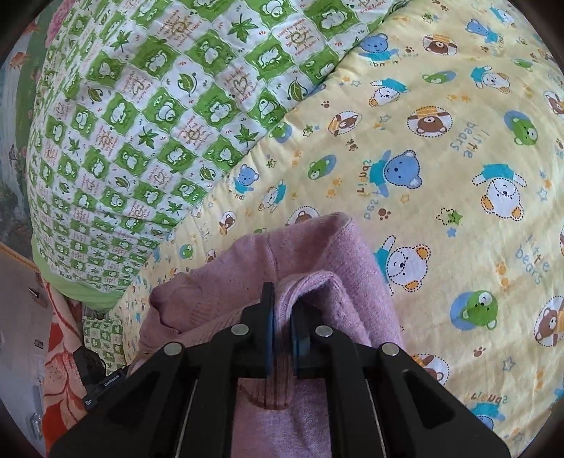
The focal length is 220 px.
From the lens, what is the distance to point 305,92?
0.180m

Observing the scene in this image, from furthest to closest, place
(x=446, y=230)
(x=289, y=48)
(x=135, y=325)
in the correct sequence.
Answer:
(x=135, y=325), (x=289, y=48), (x=446, y=230)

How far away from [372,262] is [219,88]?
20.4cm

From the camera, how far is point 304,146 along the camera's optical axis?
0.611 feet

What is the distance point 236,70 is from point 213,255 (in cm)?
20.1

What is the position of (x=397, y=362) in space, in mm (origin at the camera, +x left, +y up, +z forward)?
(-38, -42, 54)

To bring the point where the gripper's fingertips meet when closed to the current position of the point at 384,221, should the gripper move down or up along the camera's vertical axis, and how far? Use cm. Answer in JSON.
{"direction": "up", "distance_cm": 4.3}

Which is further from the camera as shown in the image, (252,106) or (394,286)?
(252,106)

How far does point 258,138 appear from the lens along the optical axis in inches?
8.81

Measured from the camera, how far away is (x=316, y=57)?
150mm

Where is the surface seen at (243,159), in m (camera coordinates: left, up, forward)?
(0.042, 0.085, 0.238)

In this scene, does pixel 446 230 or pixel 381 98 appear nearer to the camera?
pixel 446 230

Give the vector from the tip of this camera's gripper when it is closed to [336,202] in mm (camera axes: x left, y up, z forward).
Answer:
(-36, 57, 11)

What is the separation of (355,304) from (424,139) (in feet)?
0.350

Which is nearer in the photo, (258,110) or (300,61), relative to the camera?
(300,61)

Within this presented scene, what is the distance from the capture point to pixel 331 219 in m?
0.116

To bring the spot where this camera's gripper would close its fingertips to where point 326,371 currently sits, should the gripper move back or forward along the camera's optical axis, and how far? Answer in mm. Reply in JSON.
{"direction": "back", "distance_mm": 68}

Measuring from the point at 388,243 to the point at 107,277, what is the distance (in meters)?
0.587

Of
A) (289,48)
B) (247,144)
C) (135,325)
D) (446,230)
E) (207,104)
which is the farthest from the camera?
(135,325)

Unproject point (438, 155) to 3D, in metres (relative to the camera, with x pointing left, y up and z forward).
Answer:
(-0.092, 0.045, 0.096)

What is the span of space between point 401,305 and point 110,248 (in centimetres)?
47.4

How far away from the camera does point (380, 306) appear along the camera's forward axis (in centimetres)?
9.3

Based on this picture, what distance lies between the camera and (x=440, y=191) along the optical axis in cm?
9.3

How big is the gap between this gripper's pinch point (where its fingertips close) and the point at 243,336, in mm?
59

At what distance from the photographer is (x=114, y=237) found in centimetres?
31.1

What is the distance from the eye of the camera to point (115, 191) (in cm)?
23.9

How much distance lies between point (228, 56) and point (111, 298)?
0.705 meters
